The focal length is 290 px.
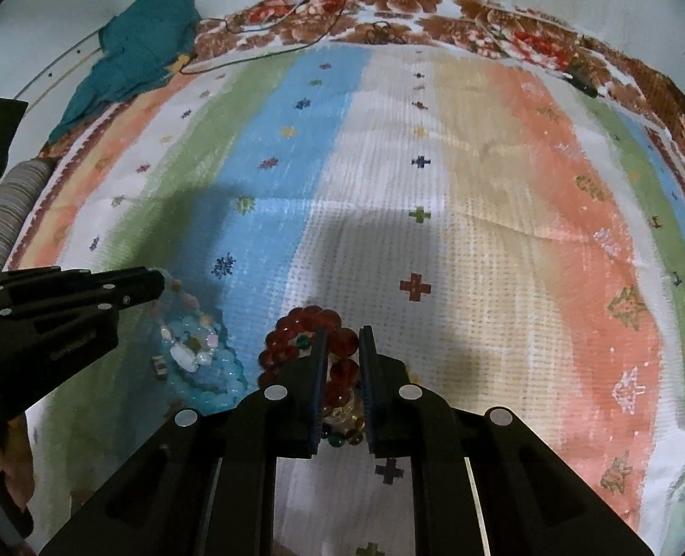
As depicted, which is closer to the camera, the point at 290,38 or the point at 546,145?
the point at 546,145

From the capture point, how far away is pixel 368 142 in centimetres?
25.6

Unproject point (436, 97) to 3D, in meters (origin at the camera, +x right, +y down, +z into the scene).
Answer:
(0.116, -0.222, 0.296)

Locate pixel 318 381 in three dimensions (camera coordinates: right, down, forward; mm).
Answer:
(-7, 31, 84)

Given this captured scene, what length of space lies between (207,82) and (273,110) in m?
0.224

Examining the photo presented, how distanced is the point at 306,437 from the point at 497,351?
0.140 m

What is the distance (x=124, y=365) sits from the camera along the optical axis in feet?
0.570

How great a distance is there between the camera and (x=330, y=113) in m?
0.290

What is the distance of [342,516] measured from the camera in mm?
124

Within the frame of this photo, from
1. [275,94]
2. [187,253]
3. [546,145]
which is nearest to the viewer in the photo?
[187,253]

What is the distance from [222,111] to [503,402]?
1.432ft

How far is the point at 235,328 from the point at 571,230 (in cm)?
27.6

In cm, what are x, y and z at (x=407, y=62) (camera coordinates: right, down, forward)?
(10.0, -33.3, 35.4)

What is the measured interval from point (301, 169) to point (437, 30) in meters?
0.500

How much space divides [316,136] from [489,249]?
0.649 ft

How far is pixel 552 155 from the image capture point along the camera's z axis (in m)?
0.236

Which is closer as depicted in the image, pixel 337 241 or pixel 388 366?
pixel 388 366

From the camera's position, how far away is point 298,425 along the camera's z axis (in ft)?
0.226

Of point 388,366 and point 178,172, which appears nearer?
point 388,366

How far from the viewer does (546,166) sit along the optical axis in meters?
0.227

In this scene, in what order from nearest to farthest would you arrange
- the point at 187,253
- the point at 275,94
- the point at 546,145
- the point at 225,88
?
the point at 187,253, the point at 546,145, the point at 275,94, the point at 225,88

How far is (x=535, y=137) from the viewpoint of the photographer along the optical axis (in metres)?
0.251

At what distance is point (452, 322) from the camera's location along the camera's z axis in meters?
0.170
